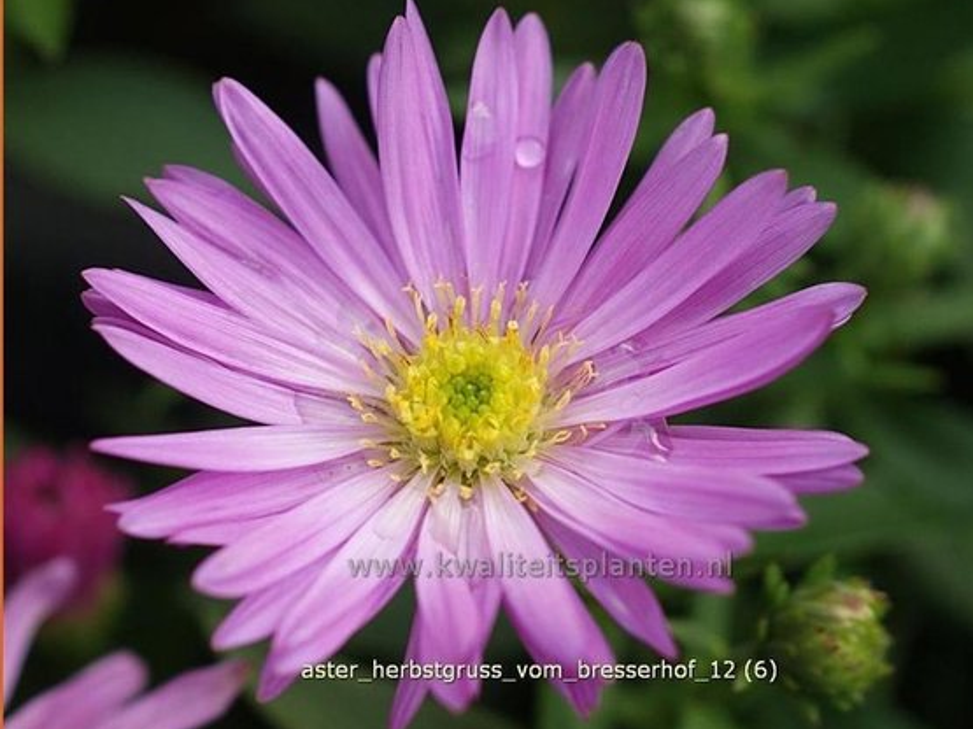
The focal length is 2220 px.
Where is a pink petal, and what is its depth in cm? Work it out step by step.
Position in the image: (419, 158)
Endpoints: (402, 18), (430, 295)
Size in the image = √((430 - 402)² + (295 - 18)²) = 278 px
Physical size ≈ 1.3 cm
Depth = focal length × physical size / size in the image = 2220 × 1.3 / 278 = 10.4 cm
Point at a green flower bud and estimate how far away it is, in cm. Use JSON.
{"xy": [830, 638], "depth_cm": 11.1}
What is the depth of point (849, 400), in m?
0.140
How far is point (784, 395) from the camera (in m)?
0.137
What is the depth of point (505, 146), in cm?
10.8
